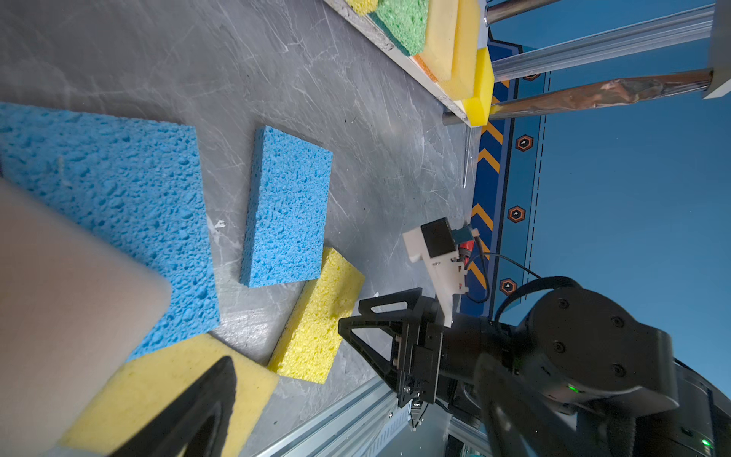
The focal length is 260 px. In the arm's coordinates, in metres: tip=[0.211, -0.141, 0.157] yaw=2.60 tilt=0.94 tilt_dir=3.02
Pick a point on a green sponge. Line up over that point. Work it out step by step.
Green sponge: at (399, 16)
Going straight down, the gripper lands at: (215, 295)
Error right in the picture ≈ 0.130 m
Error up in the picture ≈ 0.191 m
Picture right, in the arm's axes = (cos(yaw), sin(yaw)) = (cos(2.60), sin(2.60)) = (-0.857, 0.516)
Picture up, in the arm's axes = (-sin(yaw), cos(yaw)) = (-0.516, -0.857)
Move = error right · picture right + error up · picture up = 0.130 · (-0.857, 0.516) + 0.191 · (-0.516, -0.857) = (-0.210, -0.097) m
Goal = tip + move = (0.211, -0.141) + (-0.210, -0.097) = (0.001, -0.238) m
Length of the move = √((-0.210)² + (-0.097)²) = 0.231 m
Already lined up (within 0.02 m)? 0.231 ≥ 0.02, so no
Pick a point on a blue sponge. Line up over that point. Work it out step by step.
Blue sponge: at (290, 165)
Going straight down, the gripper lands at: (215, 295)
Error right in the picture ≈ 0.077 m
Error up in the picture ≈ 0.081 m
Picture right, in the arm's axes = (cos(yaw), sin(yaw)) = (cos(2.60), sin(2.60)) = (-0.857, 0.516)
Picture up, in the arm's axes = (-sin(yaw), cos(yaw)) = (-0.516, -0.857)
Move = error right · picture right + error up · picture up = 0.077 · (-0.857, 0.516) + 0.081 · (-0.516, -0.857) = (-0.108, -0.030) m
Goal = tip + move = (0.211, -0.141) + (-0.108, -0.030) = (0.103, -0.171) m
Length of the move = √((-0.108)² + (-0.030)²) = 0.112 m
Already lined up (within 0.02 m)? 0.112 ≥ 0.02, so no
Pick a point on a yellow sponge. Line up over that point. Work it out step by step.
Yellow sponge: at (303, 357)
Going straight down, the gripper lands at: (215, 295)
Error right in the picture ≈ 0.084 m
Error up in the picture ≈ -0.092 m
Picture right, in the arm's axes = (cos(yaw), sin(yaw)) = (cos(2.60), sin(2.60)) = (-0.857, 0.516)
Picture up, in the arm's axes = (-sin(yaw), cos(yaw)) = (-0.516, -0.857)
Move = error right · picture right + error up · picture up = 0.084 · (-0.857, 0.516) + (-0.092) · (-0.516, -0.857) = (-0.025, 0.122) m
Goal = tip + move = (0.211, -0.141) + (-0.025, 0.122) = (0.186, -0.019) m
Length of the move = √((-0.025)² + 0.122²) = 0.125 m
Already lined up (within 0.02 m)? 0.125 ≥ 0.02, so no
